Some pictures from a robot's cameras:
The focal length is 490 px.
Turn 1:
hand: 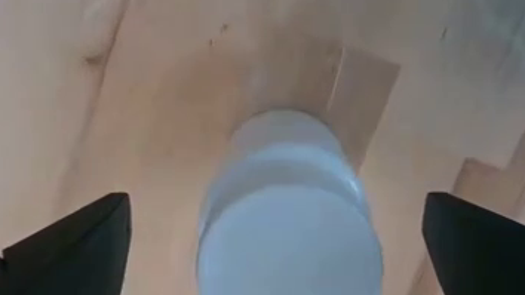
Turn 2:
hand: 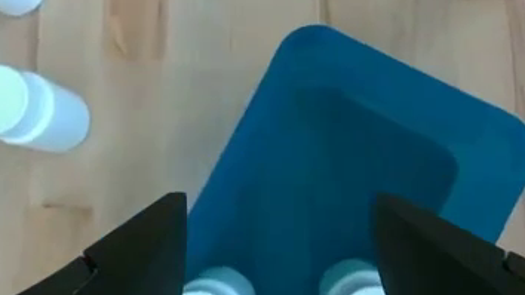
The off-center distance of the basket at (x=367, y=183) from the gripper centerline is 6 centimeters right.
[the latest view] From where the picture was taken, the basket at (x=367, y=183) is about 28 centimeters away.
